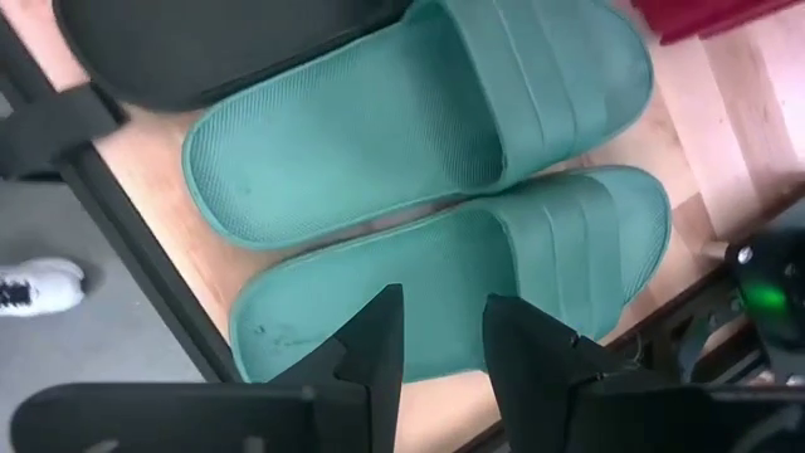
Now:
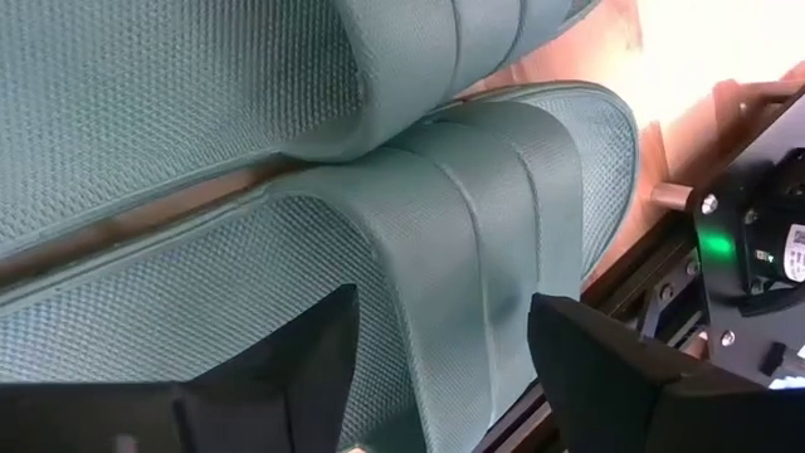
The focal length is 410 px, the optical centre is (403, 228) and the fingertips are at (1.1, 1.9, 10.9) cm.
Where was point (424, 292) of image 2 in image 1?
[526, 264]
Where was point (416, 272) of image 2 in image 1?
[523, 253]
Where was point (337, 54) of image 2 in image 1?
[491, 147]
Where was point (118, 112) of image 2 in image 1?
[384, 167]
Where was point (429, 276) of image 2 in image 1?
[530, 259]
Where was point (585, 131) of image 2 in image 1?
[626, 195]
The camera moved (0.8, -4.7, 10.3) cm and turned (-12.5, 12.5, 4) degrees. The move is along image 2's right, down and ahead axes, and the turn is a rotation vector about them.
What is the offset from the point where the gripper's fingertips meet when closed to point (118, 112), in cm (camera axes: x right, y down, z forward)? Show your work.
Match in image 1: (384, 167)
Lens distortion: small
Corrected for the turn = (384, 167) rotated by (12.5, -12.5, -4) degrees = (280, 71)
Disparity in x = 280 - 118 = 162 px
Pixels from centre = 280 - 403 = -123 px
Depth = (focal length × move right - pixels from centre × move ahead) / disparity = (410 × 0.8 - (-123) × 10.3) / 162 = (328 - (-1266.9)) / 162 = 1594.9 / 162 = 9.8 cm
Right of the camera = (x - centre x) × depth / focal length = (118 - 403) × 9.8 / 410 = -6.8 cm
Down from the camera = (y - centre y) × depth / focal length = (112 - 228) × 9.8 / 410 = -2.8 cm
From the fingertips = (right, down, depth) - fingertips = (-6.8, -2.8, 9.8) - (1.1, 1.9, 10.9) = (-7.9, -4.7, -1.1) cm
Would closing now pinch that exact spot? no
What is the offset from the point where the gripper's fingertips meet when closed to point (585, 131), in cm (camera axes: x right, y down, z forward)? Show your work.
Match in image 1: (626, 195)
Lens distortion: small
Corrected for the turn = (626, 195) rotated by (12.5, -12.5, -4) degrees = (522, 97)
Disparity in x = 522 - 585 = -63 px
Pixels from centre = 522 - 403 = 119 px
Depth = (focal length × move right - pixels from centre × move ahead) / disparity = (410 × 0.8 - 119 × 10.3) / (-63) = (328 - 1225.7) / (-63) = -897.7 / (-63) = 14.2 cm
Right of the camera = (x - centre x) × depth / focal length = (585 - 403) × 14.2 / 410 = 6.3 cm
Down from the camera = (y - centre y) × depth / focal length = (131 - 228) × 14.2 / 410 = -3.4 cm
From the fingertips = (right, down, depth) - fingertips = (6.3, -3.4, 14.2) - (1.1, 1.9, 10.9) = (5.2, -5.3, 3.3) cm
Would closing now pinch that exact spot? no
